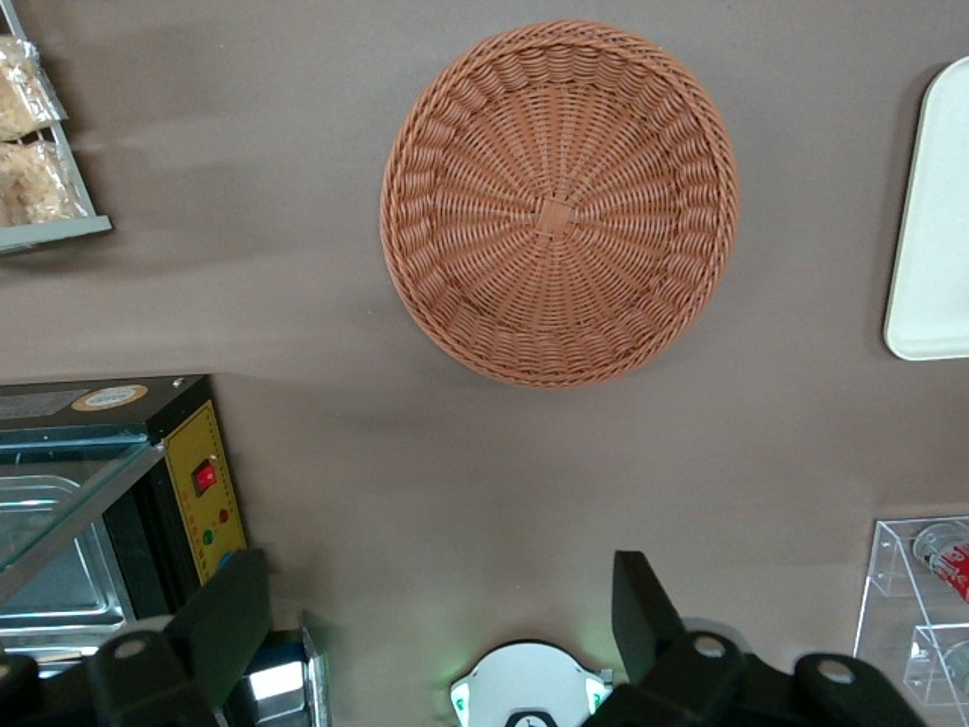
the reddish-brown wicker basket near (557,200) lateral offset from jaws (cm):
7.6 right
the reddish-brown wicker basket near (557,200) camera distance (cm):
52.0
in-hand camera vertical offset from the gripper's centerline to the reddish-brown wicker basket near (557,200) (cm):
14.2 up
